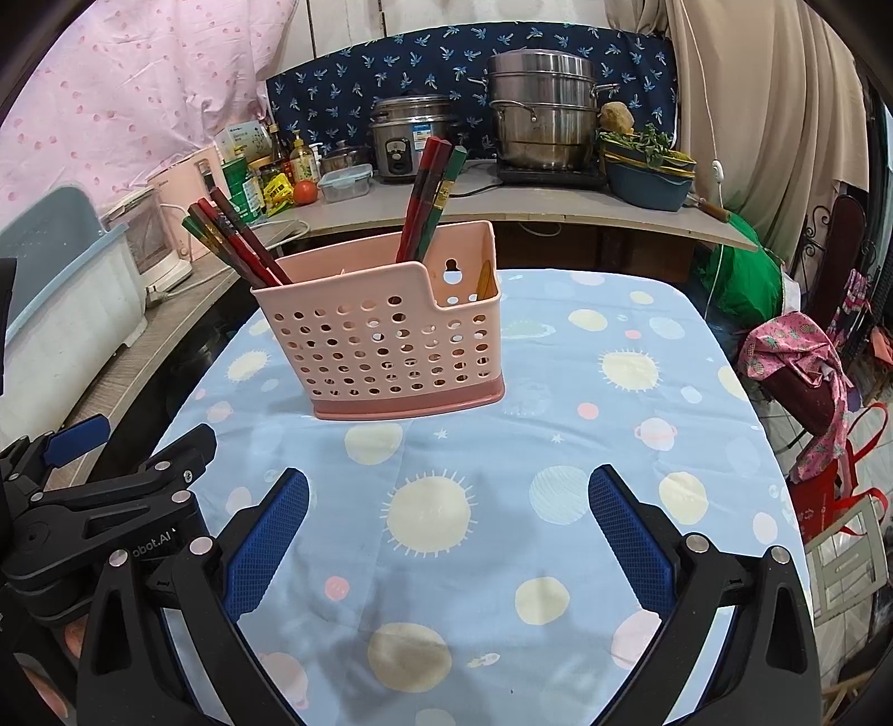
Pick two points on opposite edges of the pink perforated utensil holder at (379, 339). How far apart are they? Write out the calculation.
Real span ≈ 15.8 cm
Edge pixels: (369, 237), (398, 417)
Span in the image = √((398 - 369)² + (417 - 237)²) = 182 px
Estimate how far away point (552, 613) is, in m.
0.174
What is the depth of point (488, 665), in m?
0.155
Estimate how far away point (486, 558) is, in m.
0.210
